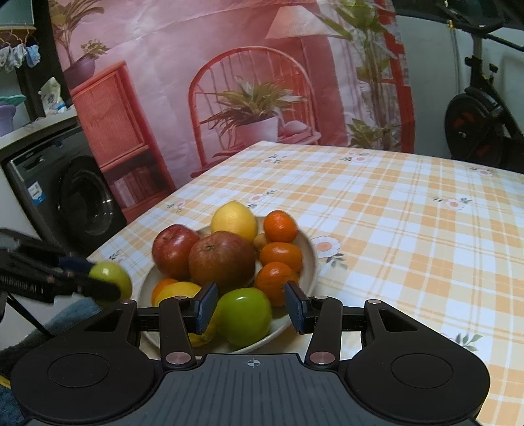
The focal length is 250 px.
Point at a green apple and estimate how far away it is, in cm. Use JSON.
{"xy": [244, 312], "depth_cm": 17.3}
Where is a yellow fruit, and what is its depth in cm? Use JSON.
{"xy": [233, 218], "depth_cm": 27.1}
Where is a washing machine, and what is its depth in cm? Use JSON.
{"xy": [59, 183], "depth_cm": 76.3}
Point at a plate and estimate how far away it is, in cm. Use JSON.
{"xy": [219, 345], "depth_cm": 19.1}
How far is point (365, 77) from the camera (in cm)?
70.4
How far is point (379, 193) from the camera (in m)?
0.328
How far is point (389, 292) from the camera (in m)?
0.194
